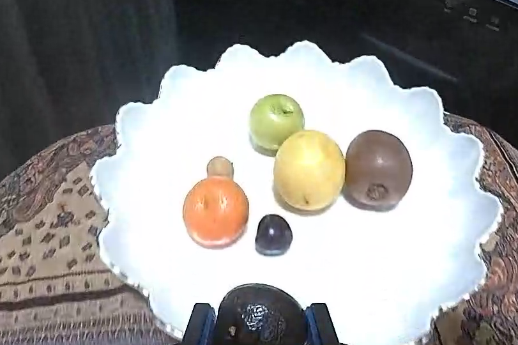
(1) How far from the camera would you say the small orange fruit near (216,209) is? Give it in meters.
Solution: 0.265m
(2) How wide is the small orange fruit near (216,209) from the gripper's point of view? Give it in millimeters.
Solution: 45mm
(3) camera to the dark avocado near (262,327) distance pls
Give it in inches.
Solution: 4.2in
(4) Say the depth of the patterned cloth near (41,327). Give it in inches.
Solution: 9.7in
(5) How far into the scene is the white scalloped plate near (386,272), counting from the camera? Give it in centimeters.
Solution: 27.6cm
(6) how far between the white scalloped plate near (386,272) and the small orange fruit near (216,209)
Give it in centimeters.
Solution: 13.1cm
